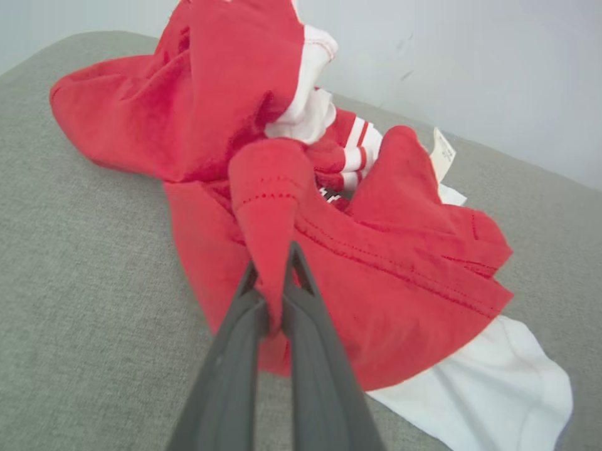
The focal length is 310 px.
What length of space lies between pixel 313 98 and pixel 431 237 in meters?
0.093

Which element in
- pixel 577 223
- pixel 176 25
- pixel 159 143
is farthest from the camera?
pixel 577 223

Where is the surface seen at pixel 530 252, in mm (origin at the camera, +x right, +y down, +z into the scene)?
(195, 24, 268)

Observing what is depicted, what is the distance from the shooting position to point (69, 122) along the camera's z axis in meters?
0.165

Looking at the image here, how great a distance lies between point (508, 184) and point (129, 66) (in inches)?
14.28

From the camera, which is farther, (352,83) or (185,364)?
(352,83)

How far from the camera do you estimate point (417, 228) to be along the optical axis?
14.7cm

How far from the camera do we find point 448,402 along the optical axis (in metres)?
0.161

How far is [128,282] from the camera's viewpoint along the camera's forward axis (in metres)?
0.151

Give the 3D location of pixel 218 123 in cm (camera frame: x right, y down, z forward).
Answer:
(-3.6, -4.5, 13.3)

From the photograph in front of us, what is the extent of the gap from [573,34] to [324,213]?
0.519 m

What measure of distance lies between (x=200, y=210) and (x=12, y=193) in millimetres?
131

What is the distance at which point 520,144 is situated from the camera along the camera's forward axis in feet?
1.772

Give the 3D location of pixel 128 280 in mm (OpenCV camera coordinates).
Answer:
(-92, 29, 152)

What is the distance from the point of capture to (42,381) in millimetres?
115

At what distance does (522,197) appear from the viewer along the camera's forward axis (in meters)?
0.325

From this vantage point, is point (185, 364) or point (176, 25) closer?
point (185, 364)

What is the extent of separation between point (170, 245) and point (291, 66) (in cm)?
11.5

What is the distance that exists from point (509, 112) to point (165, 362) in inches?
23.19

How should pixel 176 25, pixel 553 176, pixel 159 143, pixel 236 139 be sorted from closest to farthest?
pixel 236 139
pixel 159 143
pixel 176 25
pixel 553 176

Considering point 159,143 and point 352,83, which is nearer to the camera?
point 159,143

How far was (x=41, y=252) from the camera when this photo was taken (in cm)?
14.6

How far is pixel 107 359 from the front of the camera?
0.128m
